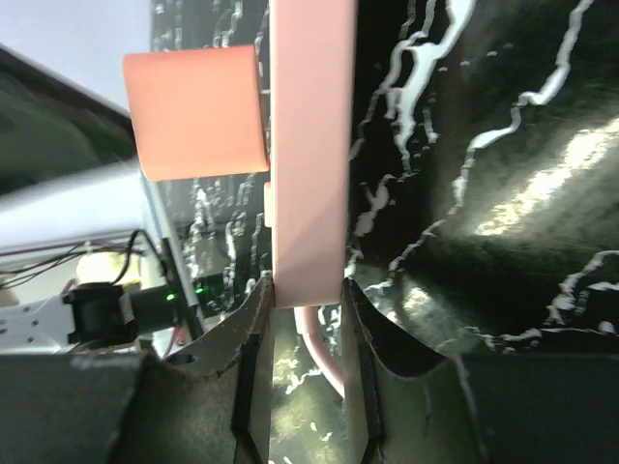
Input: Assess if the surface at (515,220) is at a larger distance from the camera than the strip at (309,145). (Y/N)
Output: N
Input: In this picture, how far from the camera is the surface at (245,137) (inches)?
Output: Somewhere near 5.0 in.
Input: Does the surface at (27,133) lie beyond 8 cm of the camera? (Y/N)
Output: Y
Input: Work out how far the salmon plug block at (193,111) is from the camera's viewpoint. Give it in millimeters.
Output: Approximately 125 mm.
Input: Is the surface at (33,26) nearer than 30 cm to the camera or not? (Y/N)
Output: N
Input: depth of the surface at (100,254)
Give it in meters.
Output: 0.829 m, roughly.
